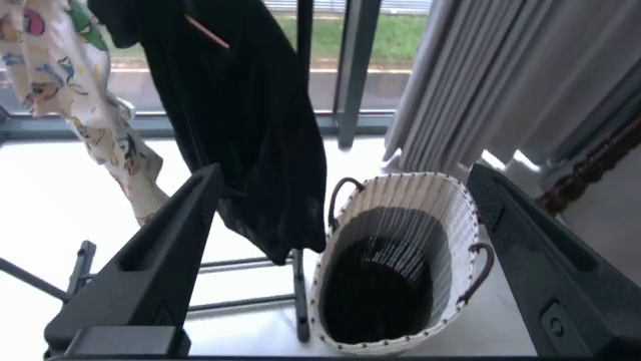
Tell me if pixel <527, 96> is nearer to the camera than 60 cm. Nope.
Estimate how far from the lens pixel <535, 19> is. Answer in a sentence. Pixel <535, 19> sits about 90.2 cm away.
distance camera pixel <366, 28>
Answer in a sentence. Pixel <366, 28> sits about 114.3 cm away.
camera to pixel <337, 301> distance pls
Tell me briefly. 103.9 cm, roughly.
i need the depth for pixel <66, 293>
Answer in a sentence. The camera is 104.6 cm from pixel <66, 293>.
